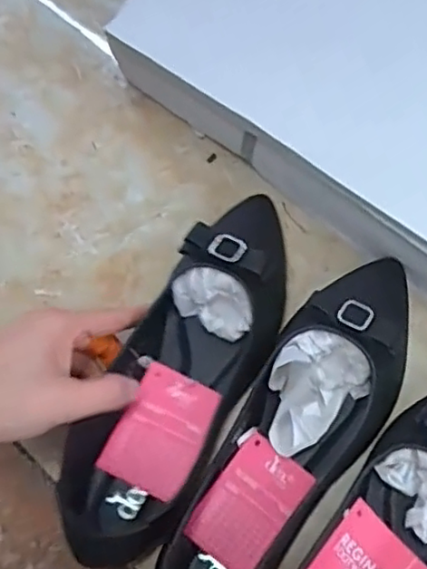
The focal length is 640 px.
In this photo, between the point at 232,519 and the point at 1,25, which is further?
the point at 1,25

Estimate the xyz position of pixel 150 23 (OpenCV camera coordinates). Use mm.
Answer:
(-51, -212, 511)

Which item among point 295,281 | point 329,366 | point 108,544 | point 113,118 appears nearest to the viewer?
point 108,544

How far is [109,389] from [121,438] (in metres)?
0.04

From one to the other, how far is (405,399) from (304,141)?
28.0cm

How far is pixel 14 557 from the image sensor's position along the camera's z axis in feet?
1.39

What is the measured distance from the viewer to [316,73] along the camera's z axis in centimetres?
55.1

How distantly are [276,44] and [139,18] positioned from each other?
121mm

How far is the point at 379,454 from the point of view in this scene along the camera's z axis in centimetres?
39.0

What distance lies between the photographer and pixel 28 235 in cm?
49.7

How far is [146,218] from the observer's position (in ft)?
1.63

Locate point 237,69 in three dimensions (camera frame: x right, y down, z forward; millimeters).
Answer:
(21, -192, 559)

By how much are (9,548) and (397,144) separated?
446mm

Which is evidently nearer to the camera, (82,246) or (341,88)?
(82,246)

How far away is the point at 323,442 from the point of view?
41.1cm

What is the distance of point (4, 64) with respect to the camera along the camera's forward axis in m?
0.56

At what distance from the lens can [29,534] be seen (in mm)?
427

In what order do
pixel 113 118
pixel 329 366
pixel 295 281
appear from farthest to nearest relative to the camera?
pixel 113 118
pixel 295 281
pixel 329 366

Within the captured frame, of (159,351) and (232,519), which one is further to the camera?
(159,351)

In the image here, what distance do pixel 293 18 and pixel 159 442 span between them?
0.36 m

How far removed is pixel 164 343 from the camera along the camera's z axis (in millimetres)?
451

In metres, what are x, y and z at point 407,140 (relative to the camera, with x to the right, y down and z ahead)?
(0.180, -0.133, 0.570)

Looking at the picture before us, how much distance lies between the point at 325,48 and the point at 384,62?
0.05 metres
